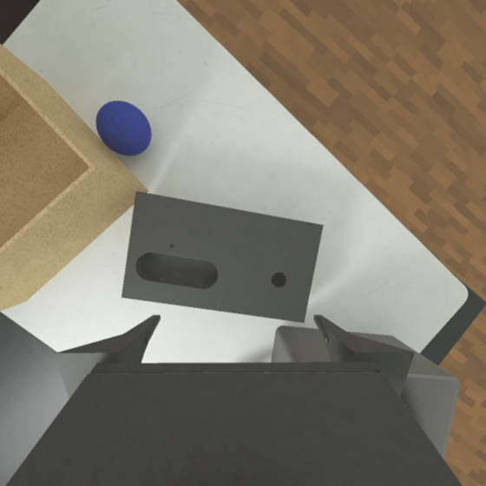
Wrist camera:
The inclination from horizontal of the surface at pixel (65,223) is 90 degrees.
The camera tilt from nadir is 6 degrees.
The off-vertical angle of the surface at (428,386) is 0 degrees.
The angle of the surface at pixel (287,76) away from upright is 90 degrees.
